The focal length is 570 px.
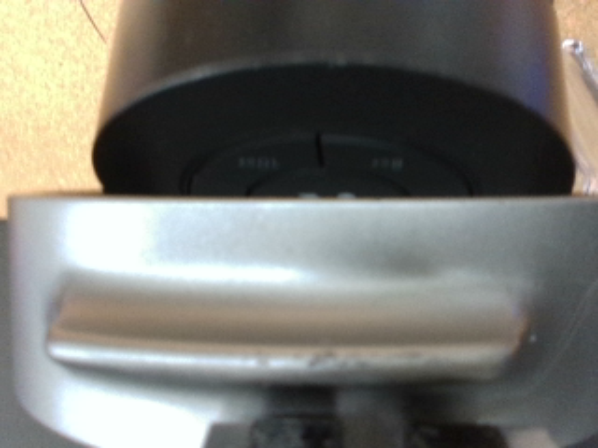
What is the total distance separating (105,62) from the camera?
490 mm

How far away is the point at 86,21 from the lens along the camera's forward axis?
1.531 feet

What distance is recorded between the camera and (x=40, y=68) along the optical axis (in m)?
0.499

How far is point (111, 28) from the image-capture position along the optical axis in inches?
18.46

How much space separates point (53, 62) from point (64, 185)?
0.139 meters

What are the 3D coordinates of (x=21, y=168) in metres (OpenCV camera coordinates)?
(-0.287, -0.055, 0.577)

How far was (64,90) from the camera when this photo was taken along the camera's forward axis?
0.511 meters

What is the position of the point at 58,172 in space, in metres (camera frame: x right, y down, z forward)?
(-0.249, -0.051, 0.576)

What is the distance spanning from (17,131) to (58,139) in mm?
39

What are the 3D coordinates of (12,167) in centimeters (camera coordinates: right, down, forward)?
(-29.6, -5.6, 57.6)

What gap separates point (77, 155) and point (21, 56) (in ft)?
0.342

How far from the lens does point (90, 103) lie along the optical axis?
518 mm

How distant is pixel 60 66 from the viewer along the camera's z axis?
0.496 metres

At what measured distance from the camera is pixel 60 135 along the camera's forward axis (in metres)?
0.545

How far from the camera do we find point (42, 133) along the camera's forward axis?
54.5cm
